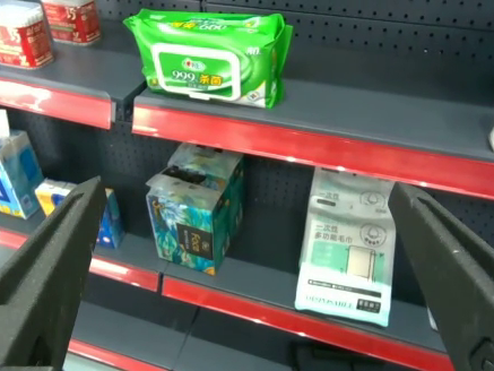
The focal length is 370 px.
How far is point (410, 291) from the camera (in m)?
0.763
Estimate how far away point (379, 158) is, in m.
0.441
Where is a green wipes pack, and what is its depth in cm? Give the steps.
Position in the image: (209, 57)
Edge pixels: (140, 56), (285, 61)
Size in pixels = sqrt((285 - 140)^2 + (61 - 56)^2) = 145 px
Actual size: about 18.6 cm
Depth = focal length * actual size / size in pixels = 370 * 18.6 / 145 = 47.5 cm
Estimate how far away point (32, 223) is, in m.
0.843
